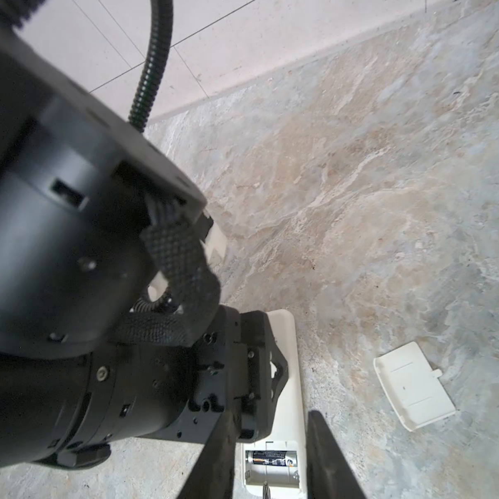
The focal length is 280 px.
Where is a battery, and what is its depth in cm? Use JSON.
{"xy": [268, 458], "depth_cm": 22.8}
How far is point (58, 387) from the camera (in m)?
0.097
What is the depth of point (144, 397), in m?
0.128
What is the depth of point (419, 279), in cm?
22.6
